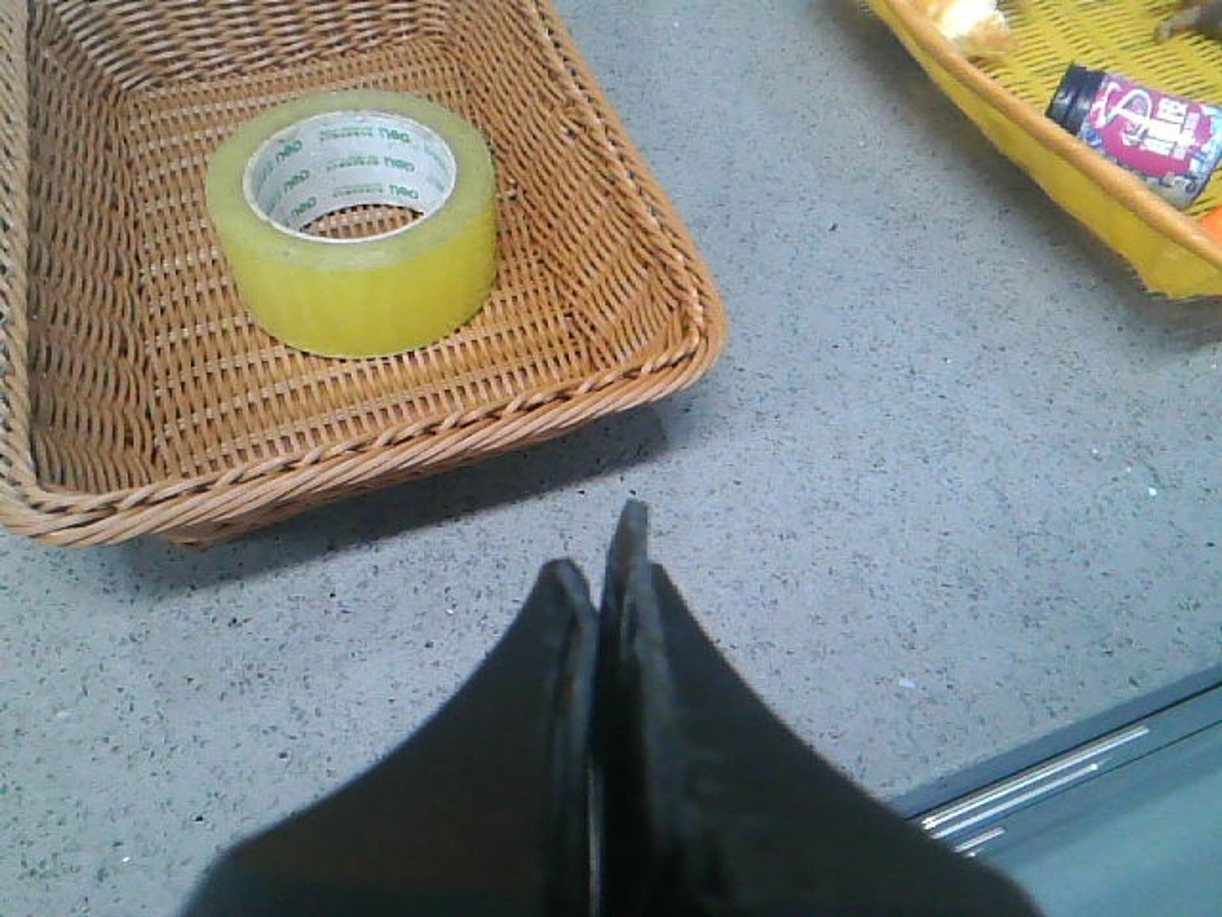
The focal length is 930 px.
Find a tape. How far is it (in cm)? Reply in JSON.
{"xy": [325, 153], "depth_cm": 40.1}
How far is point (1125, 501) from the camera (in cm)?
36.7
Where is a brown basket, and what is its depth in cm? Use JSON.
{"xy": [155, 415], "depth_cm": 36.1}
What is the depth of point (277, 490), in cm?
28.0
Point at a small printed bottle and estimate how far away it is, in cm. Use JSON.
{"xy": [1159, 134], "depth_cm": 43.0}
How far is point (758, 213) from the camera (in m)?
0.463
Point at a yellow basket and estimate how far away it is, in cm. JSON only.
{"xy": [1003, 94], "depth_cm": 42.2}
